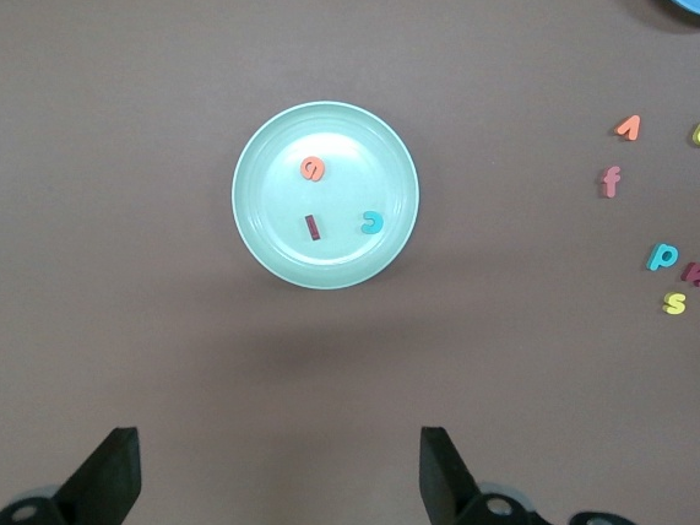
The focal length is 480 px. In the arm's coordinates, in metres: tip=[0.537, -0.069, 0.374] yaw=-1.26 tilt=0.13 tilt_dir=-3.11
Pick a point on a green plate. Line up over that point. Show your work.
Green plate: pixel (325, 233)
Where the gripper would land: (314, 243)
Offset right in the image ≈ 0.013 m
Offset up in the image ≈ 0.010 m
Image right, in the arm's axes = (cos(yaw), sin(yaw)) = (cos(-1.26), sin(-1.26)) = (0.306, -0.952)
Image up, in the arm's axes = (-sin(yaw), cos(yaw)) = (0.952, 0.306)
Move = offset right × image right + offset up × image up = 0.013 × (0.306, -0.952) + 0.010 × (0.952, 0.306) = (0.013, -0.009) m
Goal = tip + move = (0.537, -0.069) + (0.013, -0.009) = (0.550, -0.078) m
Distance to move = √(0.013² + (-0.009)²) = 0.016 m
Lined up before the move (within 0.02 m)? 0.016 < 0.02, so yes
